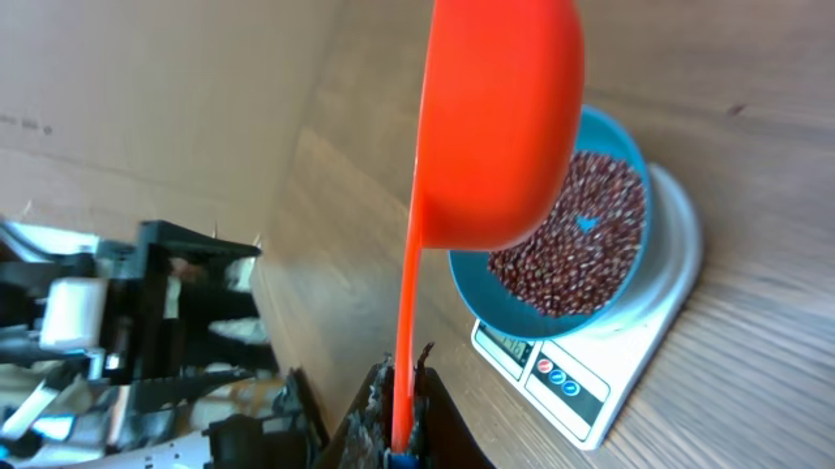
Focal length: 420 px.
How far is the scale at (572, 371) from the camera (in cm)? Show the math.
Actual size ≈ 19.8 cm
Opposite edges: (525, 396), (698, 222)
Size in the image = √((698 − 525)² + (396 − 222)²) = 245 px
Depth = focal length × actual size / size in the image = 420 × 19.8 / 245 = 33.9 cm
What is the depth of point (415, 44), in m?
0.659
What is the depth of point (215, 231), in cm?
98.5
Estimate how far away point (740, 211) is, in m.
0.287
